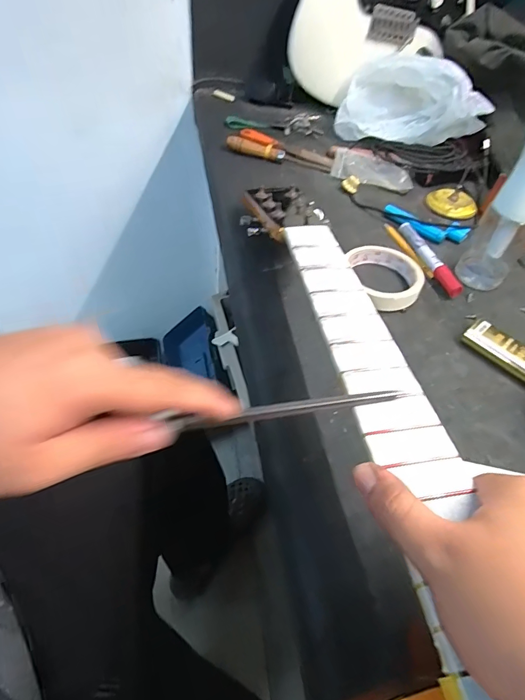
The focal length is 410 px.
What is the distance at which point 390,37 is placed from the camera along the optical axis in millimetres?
704

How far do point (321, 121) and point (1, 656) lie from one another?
0.828m

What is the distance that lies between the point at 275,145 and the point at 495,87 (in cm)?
35.7

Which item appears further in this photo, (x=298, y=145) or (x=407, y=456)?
(x=298, y=145)

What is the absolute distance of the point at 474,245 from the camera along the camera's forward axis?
19.38 inches

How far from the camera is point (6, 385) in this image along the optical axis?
0.187m

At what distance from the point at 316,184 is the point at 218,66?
0.437 meters

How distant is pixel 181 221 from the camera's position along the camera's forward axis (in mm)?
1044

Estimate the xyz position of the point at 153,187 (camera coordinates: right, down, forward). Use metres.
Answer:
(-0.259, -0.385, 0.978)

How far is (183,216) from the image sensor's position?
103.3 centimetres

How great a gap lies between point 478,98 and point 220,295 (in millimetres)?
757

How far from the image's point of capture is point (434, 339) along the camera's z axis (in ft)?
1.427

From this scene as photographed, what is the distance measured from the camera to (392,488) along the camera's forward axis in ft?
0.688

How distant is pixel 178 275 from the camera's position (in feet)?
3.808

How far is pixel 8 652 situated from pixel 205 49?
0.979 meters

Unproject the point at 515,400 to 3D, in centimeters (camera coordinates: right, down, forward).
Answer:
(23.8, 4.8, 38.7)

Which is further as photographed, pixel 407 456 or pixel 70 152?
pixel 70 152

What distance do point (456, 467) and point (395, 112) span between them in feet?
2.166

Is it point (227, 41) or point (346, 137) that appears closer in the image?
point (346, 137)

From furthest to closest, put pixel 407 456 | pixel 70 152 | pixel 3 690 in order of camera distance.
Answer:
pixel 70 152 > pixel 3 690 > pixel 407 456

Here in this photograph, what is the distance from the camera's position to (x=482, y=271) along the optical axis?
49.1 centimetres

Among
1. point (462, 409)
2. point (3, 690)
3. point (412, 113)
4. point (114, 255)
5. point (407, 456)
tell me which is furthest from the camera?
point (114, 255)

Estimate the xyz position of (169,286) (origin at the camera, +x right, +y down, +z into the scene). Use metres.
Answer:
(-0.268, -0.182, 1.186)
